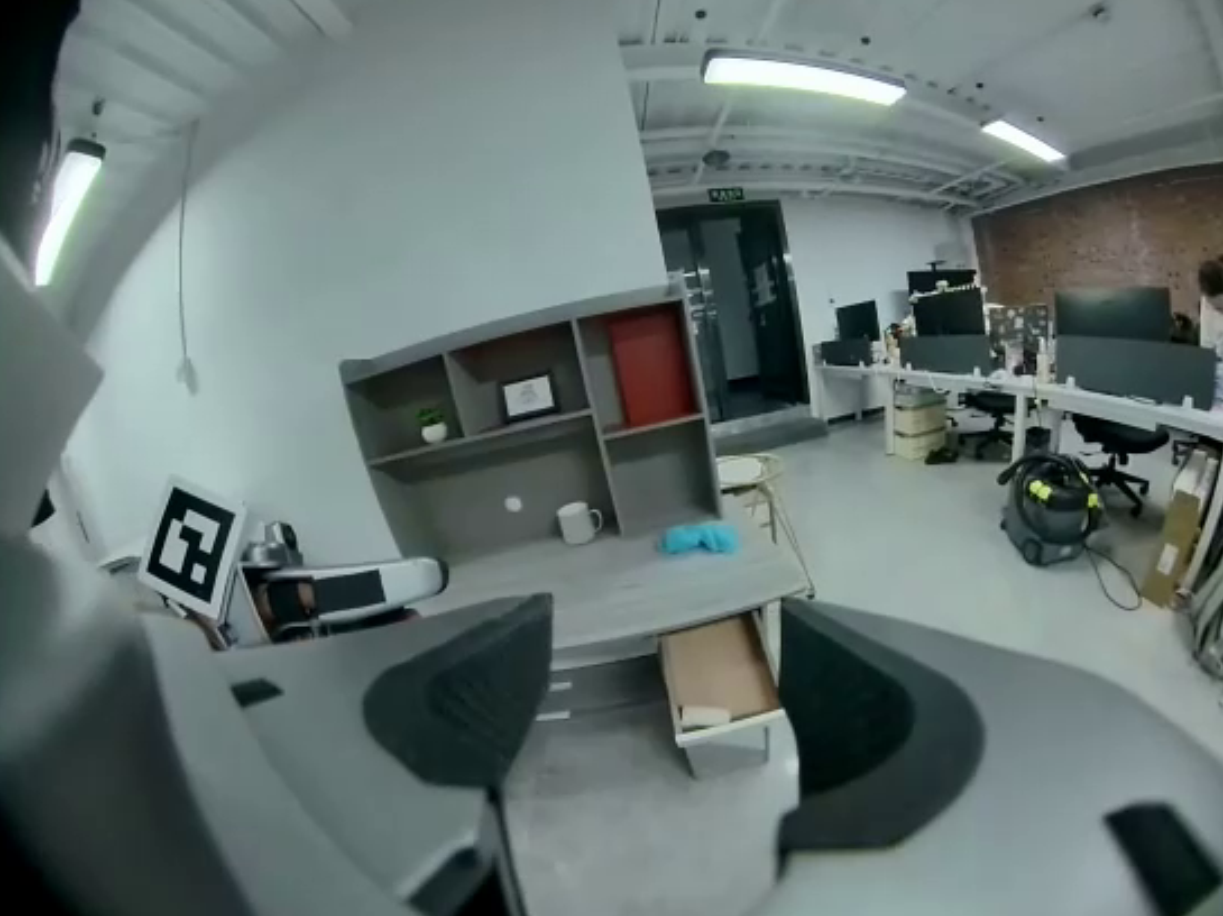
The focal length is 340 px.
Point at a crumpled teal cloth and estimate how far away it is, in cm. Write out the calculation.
Position in the image: (699, 539)
Edge pixels: (660, 537), (737, 537)
Size in pixels = 737 - 660 = 77 px
True size ~ 17.3 cm
Distance = focal length * true size / size in pixels = 340 * 17.3 / 77 = 76.4 cm
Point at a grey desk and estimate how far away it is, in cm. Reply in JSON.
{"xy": [607, 591], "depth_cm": 65.6}
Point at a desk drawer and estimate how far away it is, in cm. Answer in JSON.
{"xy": [719, 676], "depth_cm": 57.1}
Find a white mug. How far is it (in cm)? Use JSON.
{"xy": [582, 519], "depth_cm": 86.8}
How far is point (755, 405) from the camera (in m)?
4.122
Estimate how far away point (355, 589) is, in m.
0.142
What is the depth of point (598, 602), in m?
0.627
